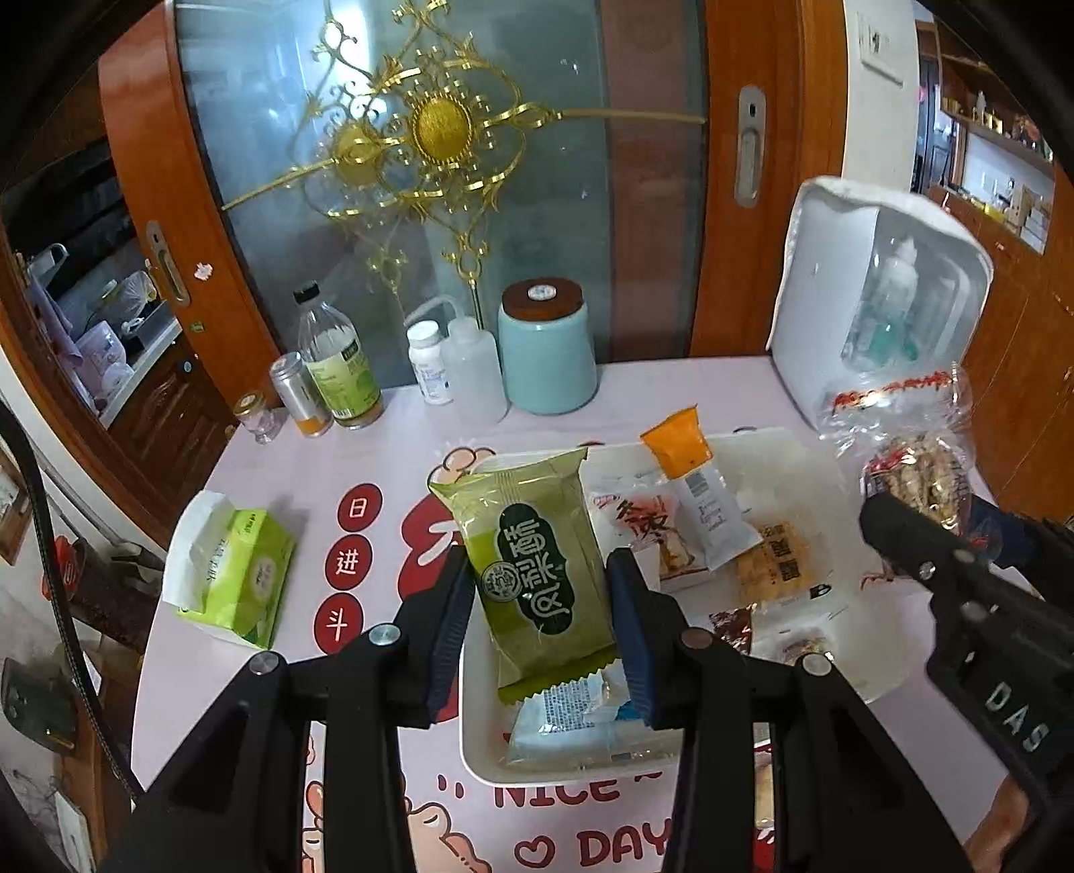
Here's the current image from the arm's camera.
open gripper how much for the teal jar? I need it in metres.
0.103
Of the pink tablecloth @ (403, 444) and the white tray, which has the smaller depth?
white tray
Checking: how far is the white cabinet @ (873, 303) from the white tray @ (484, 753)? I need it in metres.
0.524
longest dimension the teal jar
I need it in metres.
0.158
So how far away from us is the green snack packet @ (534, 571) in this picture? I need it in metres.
0.110
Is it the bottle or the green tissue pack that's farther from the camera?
bottle
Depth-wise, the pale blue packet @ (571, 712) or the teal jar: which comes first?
pale blue packet
